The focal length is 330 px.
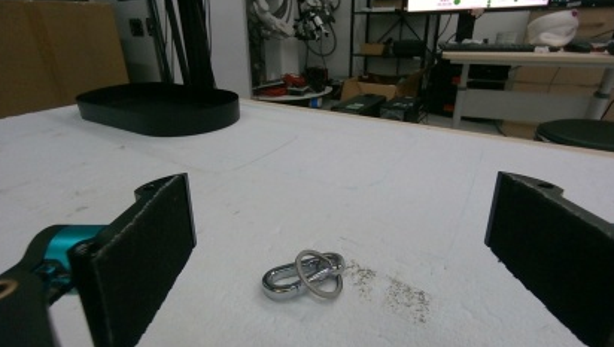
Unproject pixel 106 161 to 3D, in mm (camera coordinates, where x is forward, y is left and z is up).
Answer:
(344, 215, 13)

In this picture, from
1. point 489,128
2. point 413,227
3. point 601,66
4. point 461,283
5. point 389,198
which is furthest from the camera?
point 489,128

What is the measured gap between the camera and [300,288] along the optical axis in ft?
0.563

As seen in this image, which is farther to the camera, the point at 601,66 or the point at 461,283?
the point at 601,66

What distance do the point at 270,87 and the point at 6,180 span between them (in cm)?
289.5

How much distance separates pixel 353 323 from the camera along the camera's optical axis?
156 mm

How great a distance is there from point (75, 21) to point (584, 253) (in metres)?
2.151

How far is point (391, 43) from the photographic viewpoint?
3.031 m

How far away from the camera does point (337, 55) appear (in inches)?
136.56

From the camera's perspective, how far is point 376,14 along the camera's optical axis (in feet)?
9.700

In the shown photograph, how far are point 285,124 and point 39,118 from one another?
405mm

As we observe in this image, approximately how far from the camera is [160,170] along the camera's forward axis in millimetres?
320

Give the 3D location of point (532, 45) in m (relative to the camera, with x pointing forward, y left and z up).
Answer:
(1.308, -0.915, 0.520)

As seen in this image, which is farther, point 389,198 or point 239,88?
point 239,88

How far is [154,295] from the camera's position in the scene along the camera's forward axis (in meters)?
0.071

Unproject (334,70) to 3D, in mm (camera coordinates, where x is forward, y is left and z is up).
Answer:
(3558, -303, 1130)

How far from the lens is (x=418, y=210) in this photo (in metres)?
0.246

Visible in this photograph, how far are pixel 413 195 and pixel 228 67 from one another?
2340 millimetres

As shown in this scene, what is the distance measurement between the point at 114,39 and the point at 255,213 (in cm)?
205.0

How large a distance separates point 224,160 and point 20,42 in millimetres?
1780

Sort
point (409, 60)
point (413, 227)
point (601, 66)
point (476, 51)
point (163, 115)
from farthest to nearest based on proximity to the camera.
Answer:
1. point (409, 60)
2. point (476, 51)
3. point (601, 66)
4. point (163, 115)
5. point (413, 227)

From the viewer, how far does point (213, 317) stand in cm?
16.1

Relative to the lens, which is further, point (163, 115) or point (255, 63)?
point (255, 63)
